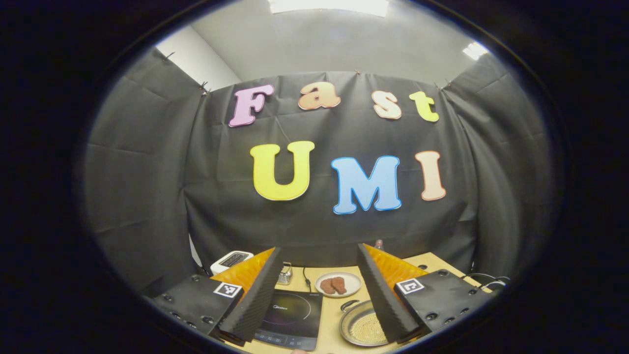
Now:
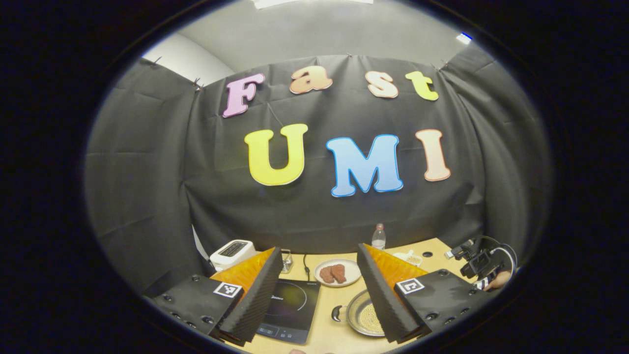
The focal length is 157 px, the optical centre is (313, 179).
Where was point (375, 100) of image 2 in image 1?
[380, 120]
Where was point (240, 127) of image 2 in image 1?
[245, 138]
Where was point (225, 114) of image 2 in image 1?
[231, 123]
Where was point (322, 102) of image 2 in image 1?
[329, 120]
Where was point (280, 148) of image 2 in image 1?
[286, 164]
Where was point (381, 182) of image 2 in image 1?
[380, 201]
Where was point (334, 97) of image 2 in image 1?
[341, 115]
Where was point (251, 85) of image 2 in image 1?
[260, 96]
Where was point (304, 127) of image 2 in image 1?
[311, 144]
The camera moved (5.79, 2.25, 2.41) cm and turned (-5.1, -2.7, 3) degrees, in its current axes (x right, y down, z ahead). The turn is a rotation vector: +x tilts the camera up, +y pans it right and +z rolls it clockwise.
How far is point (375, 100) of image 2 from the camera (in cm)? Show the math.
Same point in image 1: (380, 120)
Lens distortion: too large to triangulate
Depth: about 69.2 cm
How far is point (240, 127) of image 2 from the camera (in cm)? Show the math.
Same point in image 1: (245, 138)
Lens distortion: too large to triangulate
Depth: about 79.1 cm
